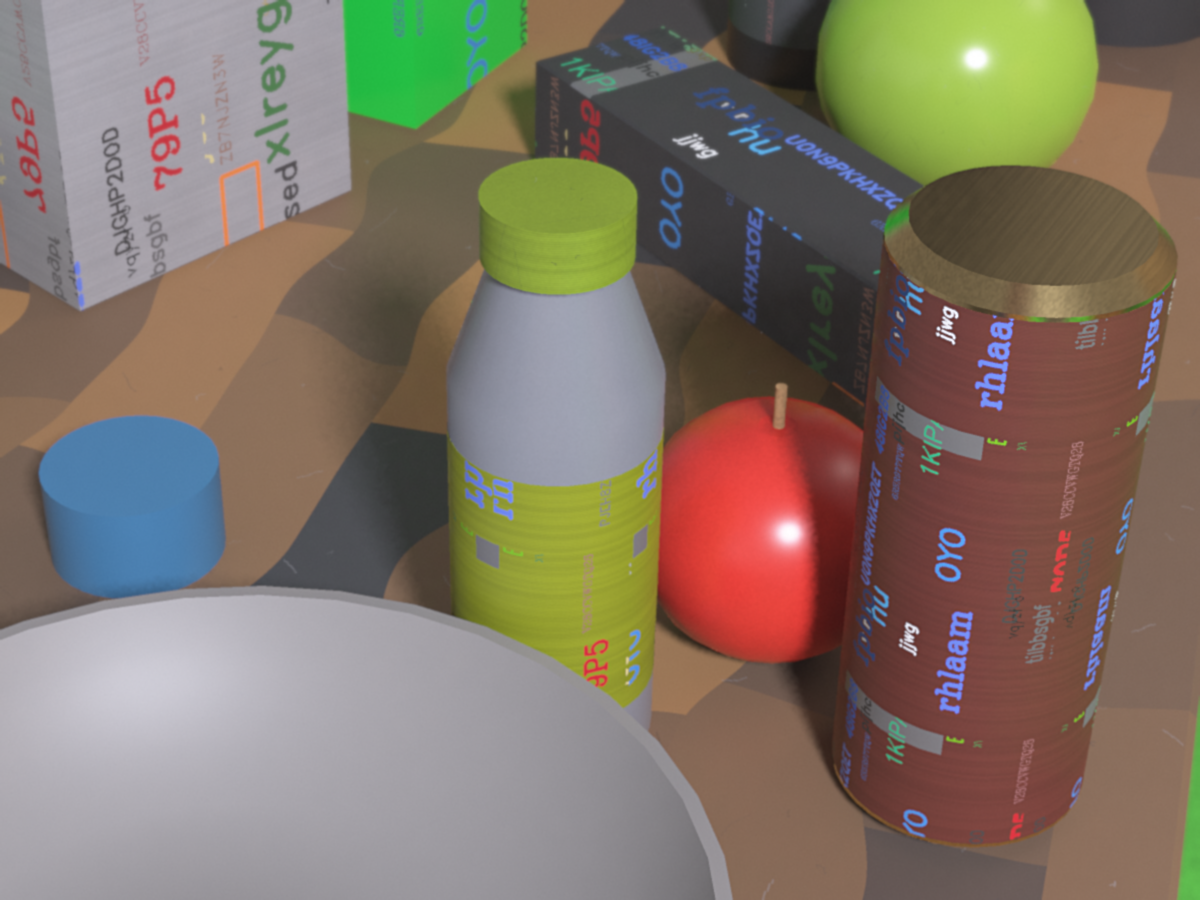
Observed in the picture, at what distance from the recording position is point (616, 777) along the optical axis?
1.464 ft

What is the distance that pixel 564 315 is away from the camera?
1.435ft

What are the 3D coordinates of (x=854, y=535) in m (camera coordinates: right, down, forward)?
(0.051, 0.017, 0.462)

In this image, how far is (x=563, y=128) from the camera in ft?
2.293

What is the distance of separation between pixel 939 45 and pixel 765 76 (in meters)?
0.121

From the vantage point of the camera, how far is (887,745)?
46.8 cm

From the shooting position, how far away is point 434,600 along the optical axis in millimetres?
544

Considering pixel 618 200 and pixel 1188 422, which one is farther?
pixel 1188 422

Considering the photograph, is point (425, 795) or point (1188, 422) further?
point (1188, 422)

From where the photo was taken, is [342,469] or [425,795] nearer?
[425,795]

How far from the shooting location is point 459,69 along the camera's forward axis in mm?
756

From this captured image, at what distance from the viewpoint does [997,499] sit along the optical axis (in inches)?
16.73

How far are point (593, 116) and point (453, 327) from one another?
8.4 cm

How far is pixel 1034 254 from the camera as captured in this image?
1.353ft

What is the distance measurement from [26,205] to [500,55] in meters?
0.196

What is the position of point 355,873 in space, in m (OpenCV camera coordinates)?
(-0.049, 0.084, 0.463)

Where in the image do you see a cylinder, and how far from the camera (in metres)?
[133,506], 0.532 metres

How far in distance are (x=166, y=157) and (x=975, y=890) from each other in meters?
0.314
